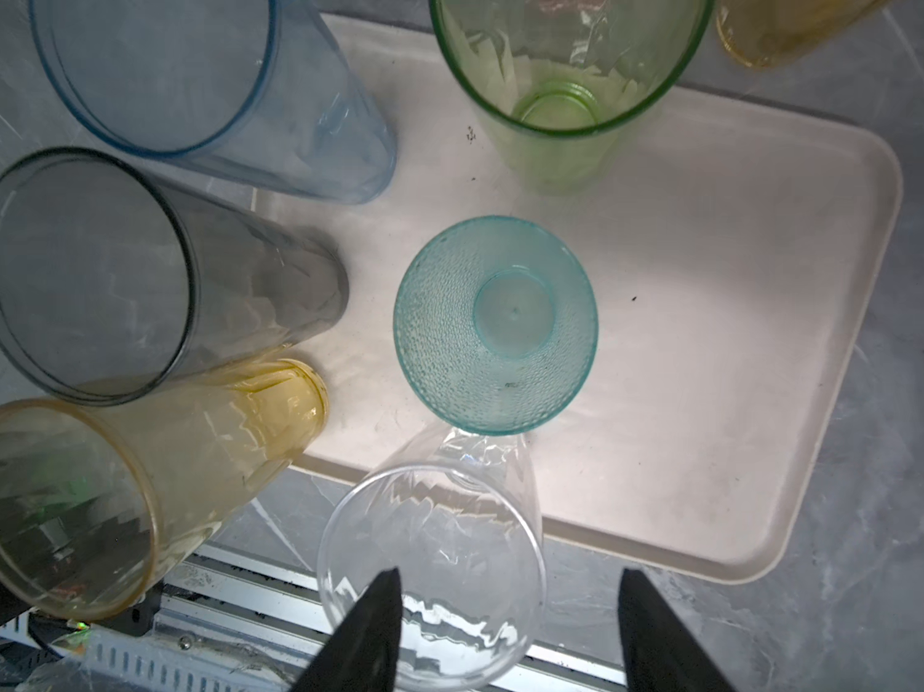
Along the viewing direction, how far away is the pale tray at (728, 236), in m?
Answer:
0.256 m
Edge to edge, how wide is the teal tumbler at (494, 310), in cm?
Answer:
7.9 cm
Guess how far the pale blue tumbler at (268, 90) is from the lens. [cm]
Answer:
13.1 cm
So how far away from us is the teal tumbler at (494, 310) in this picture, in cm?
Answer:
16.2 cm
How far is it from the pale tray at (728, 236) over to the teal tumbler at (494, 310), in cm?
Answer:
17.7 cm
